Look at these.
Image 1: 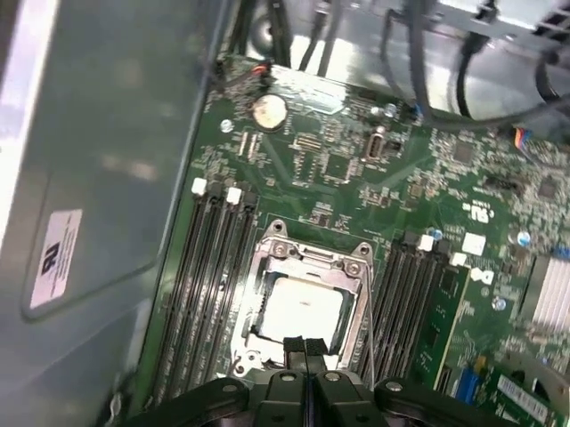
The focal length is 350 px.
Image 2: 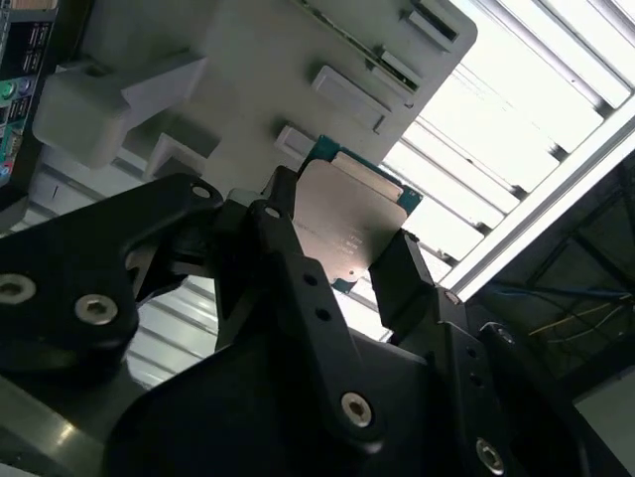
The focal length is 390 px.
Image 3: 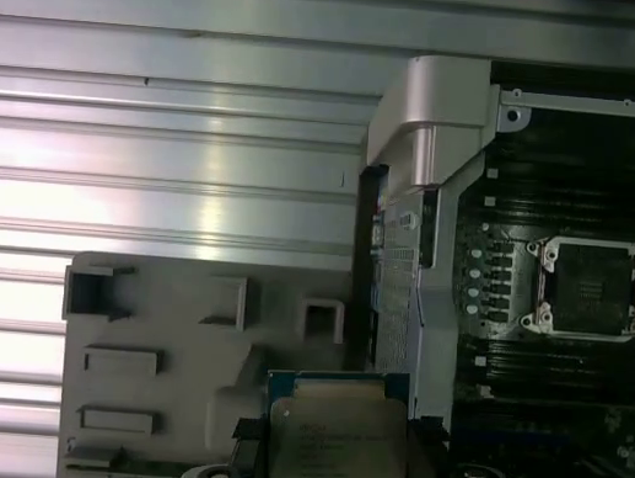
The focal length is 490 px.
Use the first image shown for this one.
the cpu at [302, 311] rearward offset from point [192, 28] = 45 mm
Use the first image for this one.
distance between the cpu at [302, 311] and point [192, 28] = 169 mm
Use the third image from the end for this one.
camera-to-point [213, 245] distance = 222 mm
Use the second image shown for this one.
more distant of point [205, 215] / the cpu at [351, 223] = The cpu at [351, 223]
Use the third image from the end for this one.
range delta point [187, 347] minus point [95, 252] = 89 mm
